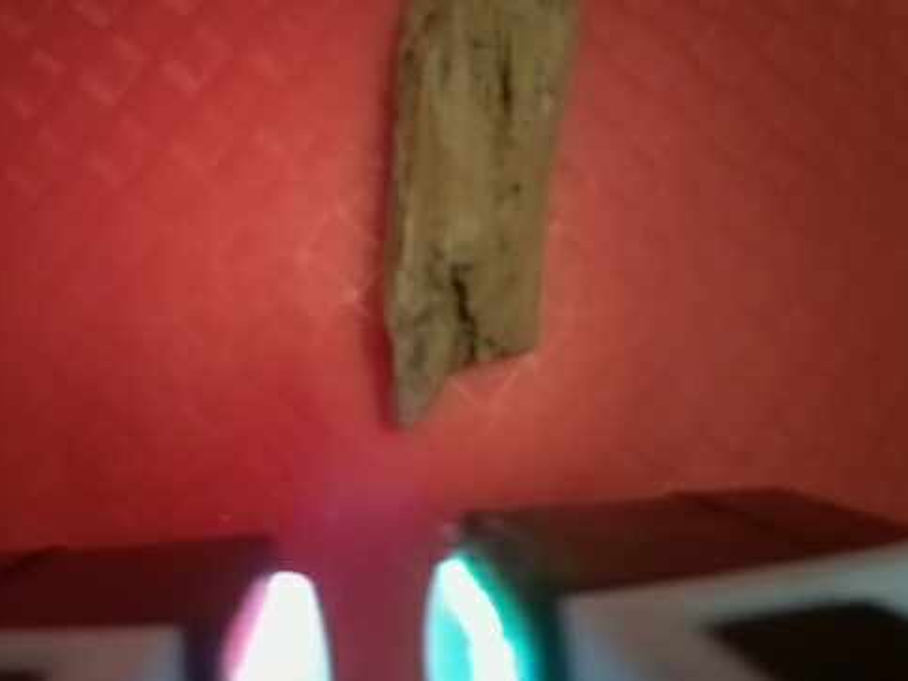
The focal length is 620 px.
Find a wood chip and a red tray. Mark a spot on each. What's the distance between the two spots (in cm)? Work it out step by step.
Wood chip: at (476, 155), depth ≈ 7.7 cm
Red tray: at (57, 230), depth ≈ 8.1 cm
Offset across the image ≈ 5.6 cm
Depth offset = 8.1 - 7.7 = 0.4 cm
Straight-line distance = √(offset across the image² + depth offset²) = √(5.6² + 0.4²) = 5.6 cm
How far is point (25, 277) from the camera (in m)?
0.08
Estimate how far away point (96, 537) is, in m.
0.08
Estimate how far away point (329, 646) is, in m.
0.08
